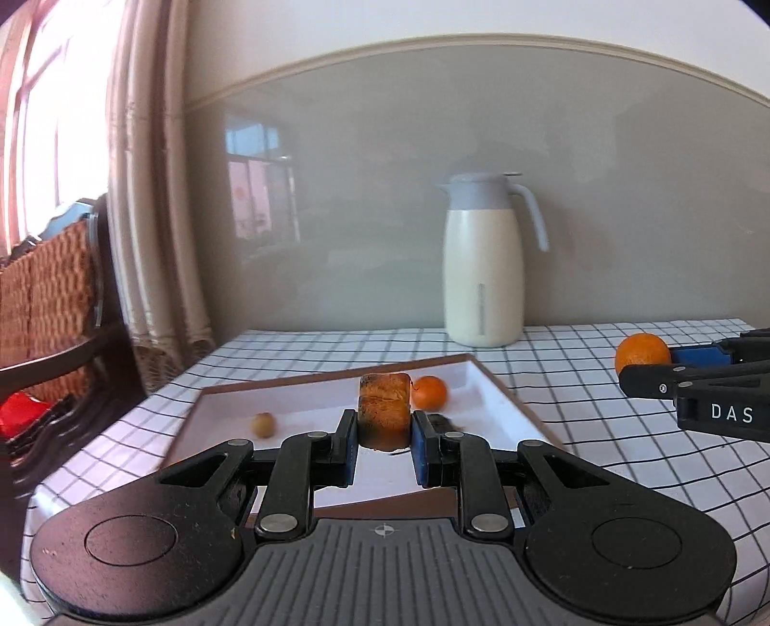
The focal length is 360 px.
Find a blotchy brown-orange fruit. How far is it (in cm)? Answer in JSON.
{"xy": [384, 403], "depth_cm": 14.4}
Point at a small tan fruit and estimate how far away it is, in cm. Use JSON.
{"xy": [263, 425], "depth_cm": 36.0}
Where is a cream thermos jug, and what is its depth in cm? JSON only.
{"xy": [483, 260], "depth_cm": 51.5}
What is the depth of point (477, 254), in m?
0.515
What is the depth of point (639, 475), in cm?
24.7
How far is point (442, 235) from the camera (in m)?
0.630
